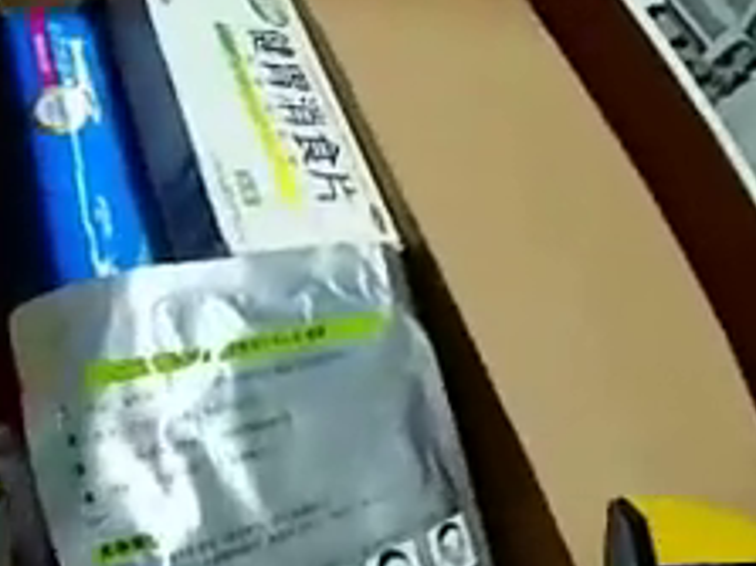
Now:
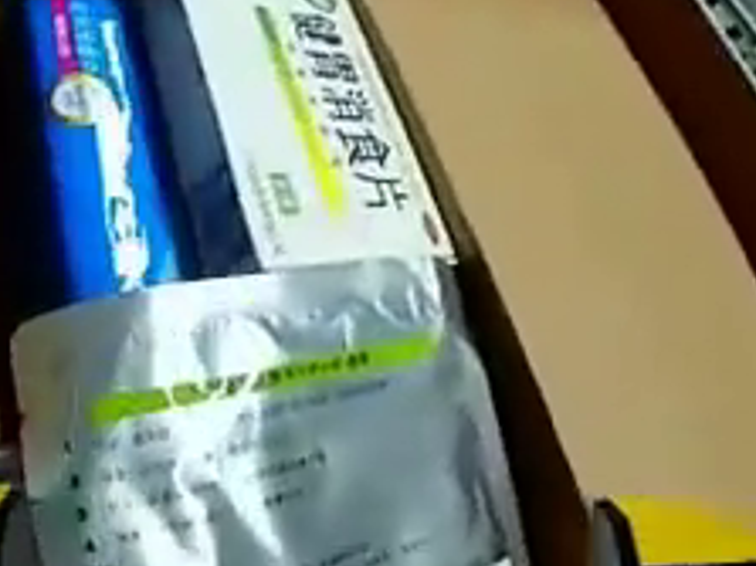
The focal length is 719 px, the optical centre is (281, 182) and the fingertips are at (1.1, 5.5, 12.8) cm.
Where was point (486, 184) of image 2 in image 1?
[429, 182]
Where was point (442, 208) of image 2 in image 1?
[388, 201]
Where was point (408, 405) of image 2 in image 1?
[363, 373]
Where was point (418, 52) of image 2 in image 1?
[365, 62]
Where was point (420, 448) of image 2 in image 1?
[375, 412]
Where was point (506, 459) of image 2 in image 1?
[455, 424]
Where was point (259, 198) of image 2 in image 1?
[225, 192]
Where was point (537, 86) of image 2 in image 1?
[476, 92]
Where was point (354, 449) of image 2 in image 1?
[316, 411]
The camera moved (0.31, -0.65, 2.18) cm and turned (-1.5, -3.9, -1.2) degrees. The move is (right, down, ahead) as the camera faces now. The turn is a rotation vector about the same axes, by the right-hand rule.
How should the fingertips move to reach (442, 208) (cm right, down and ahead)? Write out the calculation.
In image 1: (388, 201)
Lens distortion: small
Without the rotation = (388, 201) rotated by (1.5, 3.9, 1.2) degrees = (438, 185)
Disparity in y = 185 − 208 = -23 px
Pixels from centre = 185 − 182 = 3 px
Depth = (focal length × move down − pixels from centre × move ahead) / disparity = (719 × (-0.65) − 3 × 2.18) / (-23) = (-467.35 − 6.54) / (-23) = -473.89 / (-23) = 20.6 cm
Right of the camera = (x − centre x) × depth / focal length = (442 − 281) × 20.6 / 719 = 4.6 cm
Down from the camera = (y − centre y) × depth / focal length = (208 − 182) × 20.6 / 719 = 0.7 cm
Offset = (right, down, depth) − fingertips = (4.6, 0.7, 20.6) − (1.1, 5.5, 12.8) = (3.5, -4.8, 7.8) cm
Between the fingers? no
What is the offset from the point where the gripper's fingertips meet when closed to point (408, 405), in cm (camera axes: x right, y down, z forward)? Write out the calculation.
In image 1: (363, 373)
Lens distortion: too large to triangulate
Estimated depth ≈ 16.2 cm
Right of the camera ≈ 3.0 cm
Down from the camera ≈ 5.2 cm
Offset = (right, down, depth) − fingertips = (3.0, 5.2, 16.2) − (1.1, 5.5, 12.8) = (1.9, -0.3, 3.4) cm
Between the fingers? no
